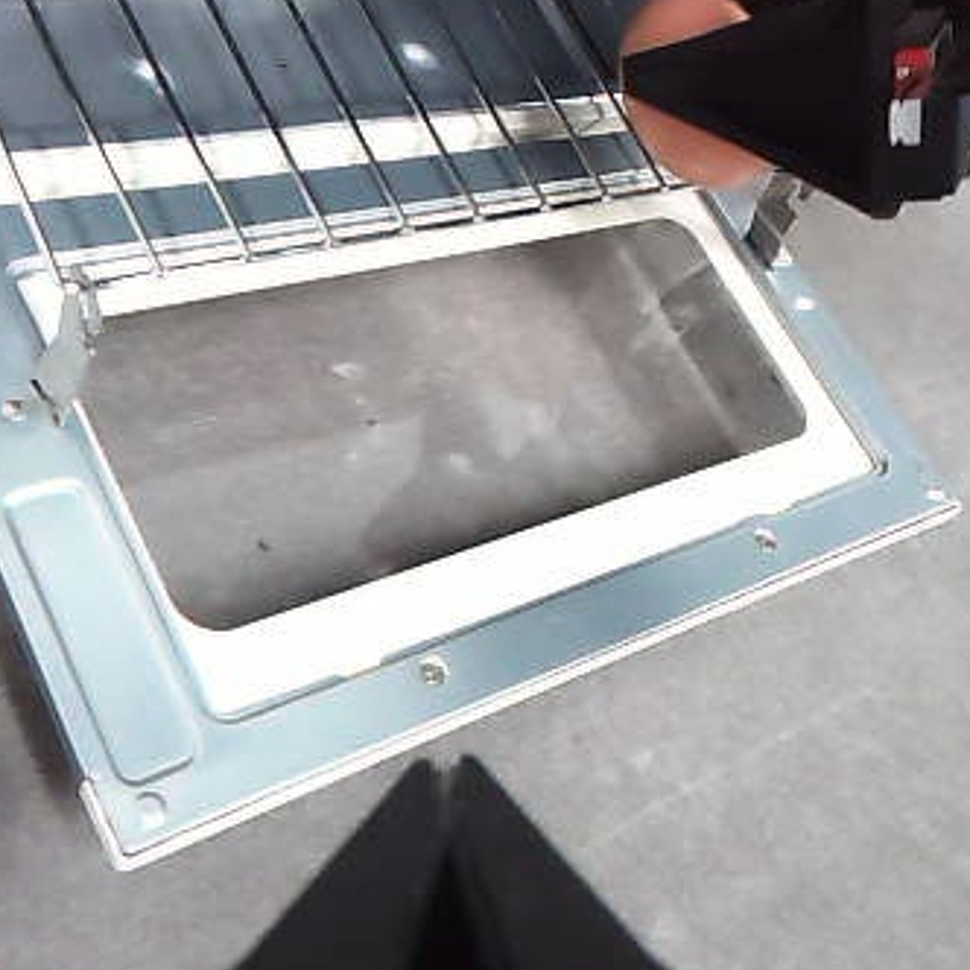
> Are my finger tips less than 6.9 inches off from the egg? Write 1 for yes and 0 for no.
0
